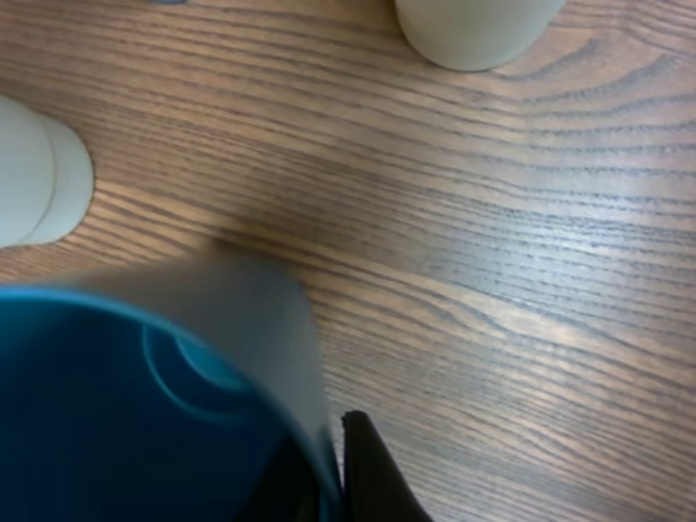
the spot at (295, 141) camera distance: 23 centimeters
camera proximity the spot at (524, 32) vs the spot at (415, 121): the spot at (524, 32)
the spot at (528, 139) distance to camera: 21 centimeters
